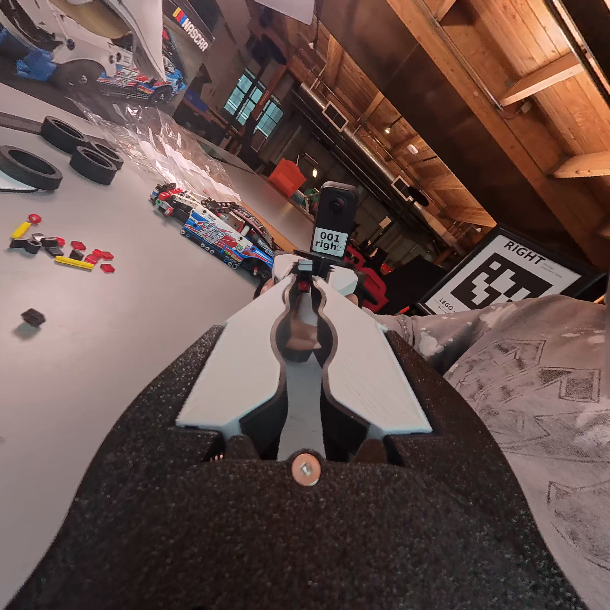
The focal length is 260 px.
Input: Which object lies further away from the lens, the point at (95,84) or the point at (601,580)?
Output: The point at (95,84).
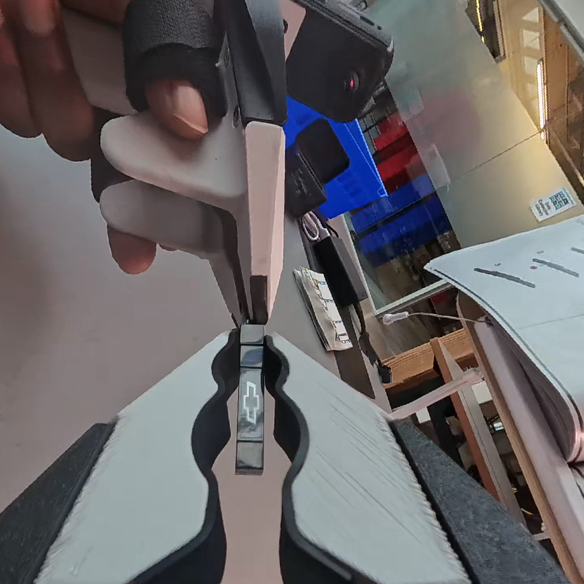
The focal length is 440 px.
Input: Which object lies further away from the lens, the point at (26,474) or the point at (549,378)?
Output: The point at (549,378).
